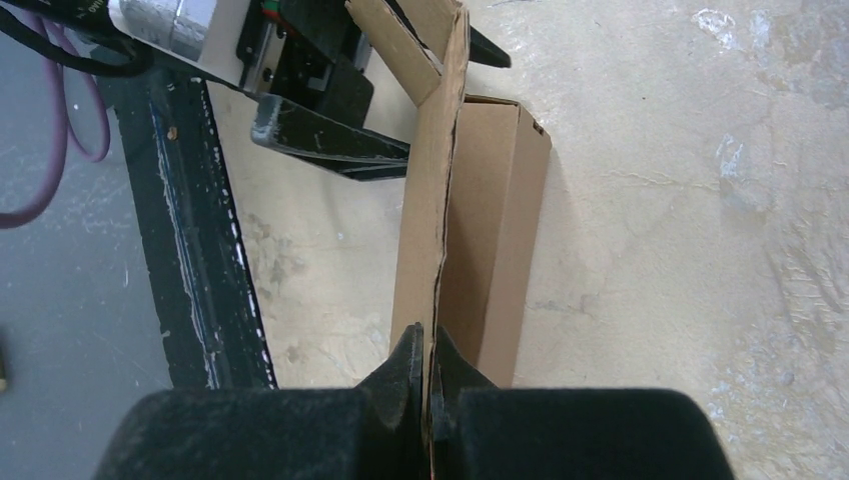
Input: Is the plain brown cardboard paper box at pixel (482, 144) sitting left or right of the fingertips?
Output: Right.
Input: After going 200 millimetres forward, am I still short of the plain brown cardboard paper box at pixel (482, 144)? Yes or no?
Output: No.
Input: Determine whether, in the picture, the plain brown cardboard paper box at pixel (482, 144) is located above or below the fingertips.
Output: Above.
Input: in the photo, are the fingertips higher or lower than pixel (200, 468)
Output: Higher.
